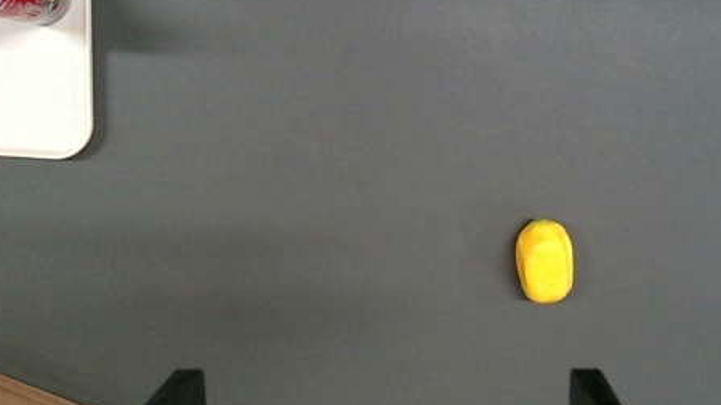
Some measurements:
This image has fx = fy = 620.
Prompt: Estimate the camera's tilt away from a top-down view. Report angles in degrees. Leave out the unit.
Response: 13

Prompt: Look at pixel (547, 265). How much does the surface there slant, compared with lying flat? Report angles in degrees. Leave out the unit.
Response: 4

